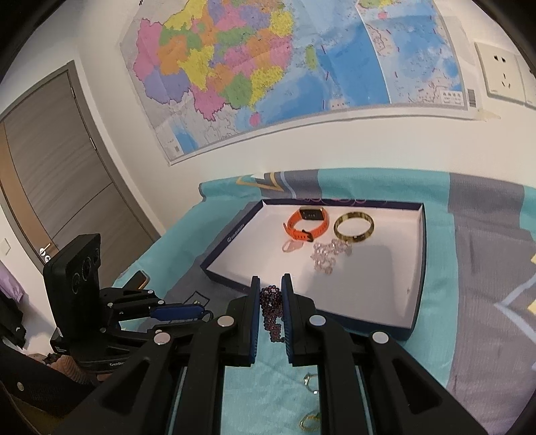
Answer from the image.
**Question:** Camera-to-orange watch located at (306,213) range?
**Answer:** 33.9 cm

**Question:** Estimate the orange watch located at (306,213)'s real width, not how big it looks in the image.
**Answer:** 7.0 cm

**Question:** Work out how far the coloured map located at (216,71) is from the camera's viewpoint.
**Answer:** 34.8 cm

